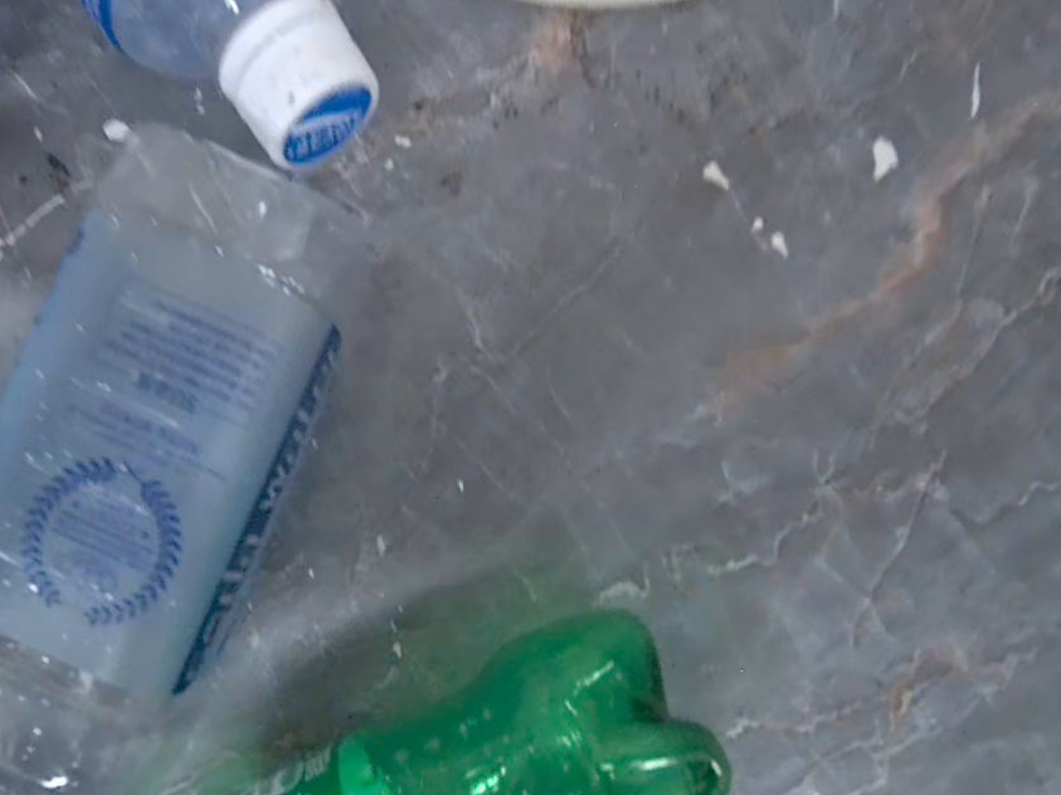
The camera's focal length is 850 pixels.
Poking the white cap at pixel x=298, y=78 so it moves toward the image's vertical centre line: right or left side?
[A] left
[B] right
[A]
Hit the white cap at pixel x=298, y=78 sideways toward the nearest side edge of the frame. Which way is that, left or right?
[A] right
[B] left
[B]
